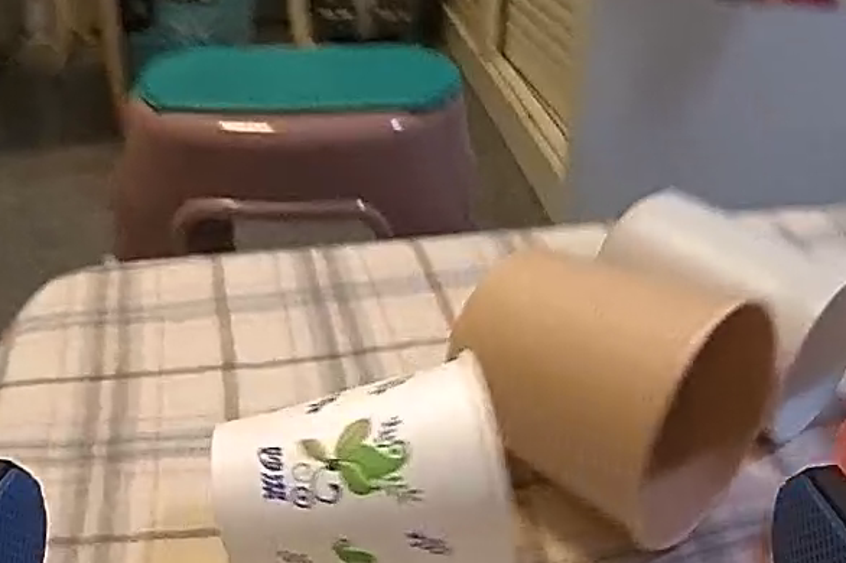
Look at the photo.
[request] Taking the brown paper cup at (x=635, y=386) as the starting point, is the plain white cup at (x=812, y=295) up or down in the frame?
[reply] up
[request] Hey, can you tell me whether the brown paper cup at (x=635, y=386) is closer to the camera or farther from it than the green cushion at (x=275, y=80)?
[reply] closer
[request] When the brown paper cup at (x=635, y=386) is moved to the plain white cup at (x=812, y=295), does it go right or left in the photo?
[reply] right
